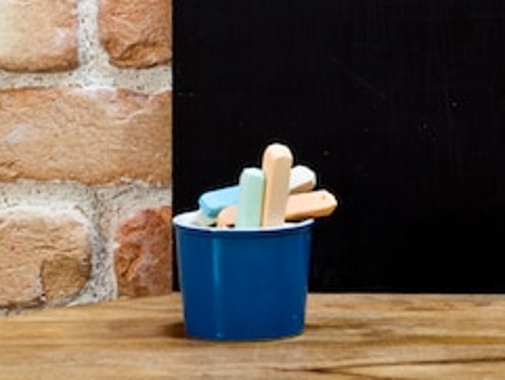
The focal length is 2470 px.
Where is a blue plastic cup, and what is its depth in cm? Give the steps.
Location: (242, 280)
Endpoints: (179, 271), (306, 288)
Size in pixels = √((306 − 179)² + (288 − 271)²) = 128 px
Actual size ≈ 7.0 cm
Distance from the camera = focal length × actual size / size in pixels = 2470 × 7.0 / 128 = 135.1 cm
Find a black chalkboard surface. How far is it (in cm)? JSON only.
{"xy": [453, 74], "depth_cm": 149.8}
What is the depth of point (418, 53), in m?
1.499
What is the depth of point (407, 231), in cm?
149.3
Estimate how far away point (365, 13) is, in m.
1.500
